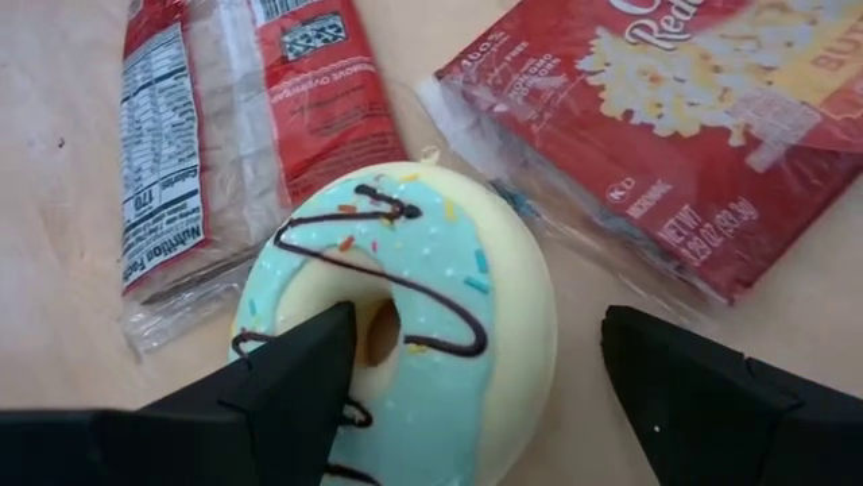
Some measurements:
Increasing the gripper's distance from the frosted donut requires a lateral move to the right.
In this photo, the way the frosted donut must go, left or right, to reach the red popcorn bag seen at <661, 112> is right.
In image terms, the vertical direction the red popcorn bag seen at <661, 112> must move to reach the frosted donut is down.
